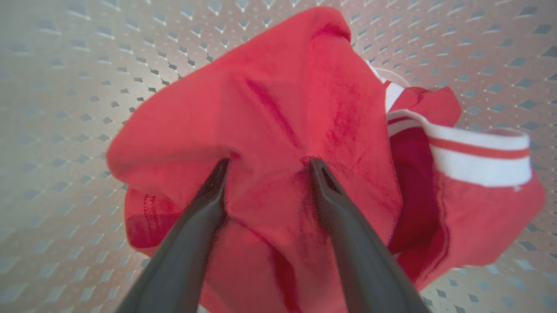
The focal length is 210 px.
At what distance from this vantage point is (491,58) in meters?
0.116

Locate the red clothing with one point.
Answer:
[296,96]

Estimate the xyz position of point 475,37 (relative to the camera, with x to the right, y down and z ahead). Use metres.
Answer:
(0.108, -0.062, 0.111)

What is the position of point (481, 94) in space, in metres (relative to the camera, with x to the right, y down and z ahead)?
(0.133, -0.036, 0.134)

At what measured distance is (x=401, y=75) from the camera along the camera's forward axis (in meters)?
0.161

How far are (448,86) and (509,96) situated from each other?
35mm

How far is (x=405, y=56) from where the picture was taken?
0.141m

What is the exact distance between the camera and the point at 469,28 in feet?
0.354

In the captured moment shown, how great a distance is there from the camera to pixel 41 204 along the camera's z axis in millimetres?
94

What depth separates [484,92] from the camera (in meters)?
0.132

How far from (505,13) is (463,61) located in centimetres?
3.6

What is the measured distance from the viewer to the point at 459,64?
0.131m

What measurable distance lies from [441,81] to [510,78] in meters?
0.039

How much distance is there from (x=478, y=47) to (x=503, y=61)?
1.5 centimetres

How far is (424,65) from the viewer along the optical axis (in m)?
0.145
